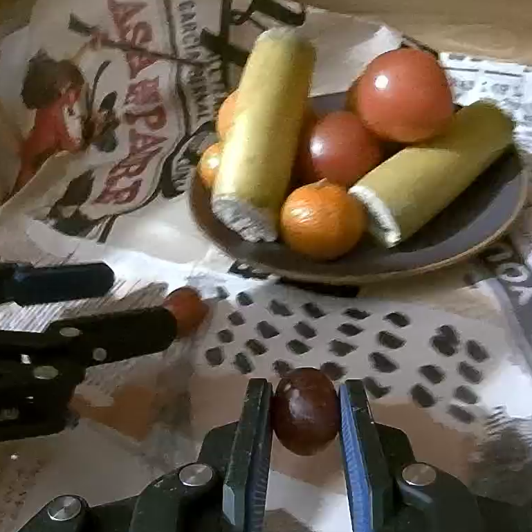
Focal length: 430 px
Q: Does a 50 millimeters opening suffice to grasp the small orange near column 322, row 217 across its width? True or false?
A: true
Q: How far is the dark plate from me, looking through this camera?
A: 203 millimeters
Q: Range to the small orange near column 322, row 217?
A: 184 millimeters
